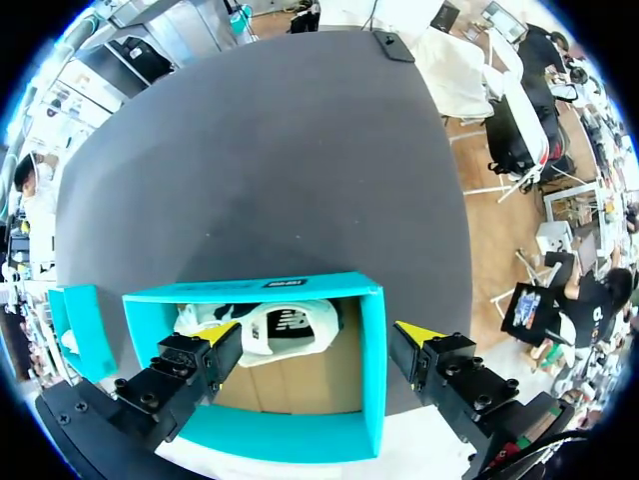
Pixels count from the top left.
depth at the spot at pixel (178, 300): 0.21 m.
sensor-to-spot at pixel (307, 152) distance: 0.35 m.
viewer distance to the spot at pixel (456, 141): 1.11 m.
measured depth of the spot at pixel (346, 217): 0.34 m.
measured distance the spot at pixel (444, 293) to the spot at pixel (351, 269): 0.19 m.
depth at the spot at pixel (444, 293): 0.33 m.
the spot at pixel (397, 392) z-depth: 0.33 m.
